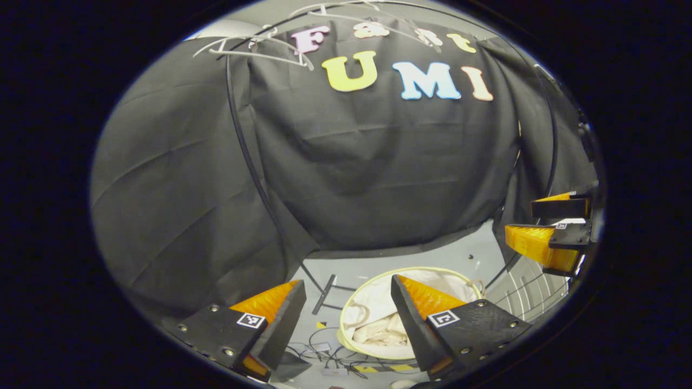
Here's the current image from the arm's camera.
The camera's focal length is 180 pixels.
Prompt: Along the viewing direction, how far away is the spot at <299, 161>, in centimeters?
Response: The spot at <299, 161> sits about 92.2 centimeters away.

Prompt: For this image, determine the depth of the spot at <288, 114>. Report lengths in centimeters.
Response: It's roughly 82.3 centimeters from the lens.

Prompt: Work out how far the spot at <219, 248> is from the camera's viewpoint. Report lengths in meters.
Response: 0.667 meters from the camera.

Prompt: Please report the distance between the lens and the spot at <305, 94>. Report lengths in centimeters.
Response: About 77.3 centimeters.

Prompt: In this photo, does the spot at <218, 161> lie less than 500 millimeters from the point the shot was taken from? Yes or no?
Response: No.

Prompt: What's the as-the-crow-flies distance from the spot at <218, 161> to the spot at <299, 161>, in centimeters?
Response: Estimated: 46.2 centimeters.

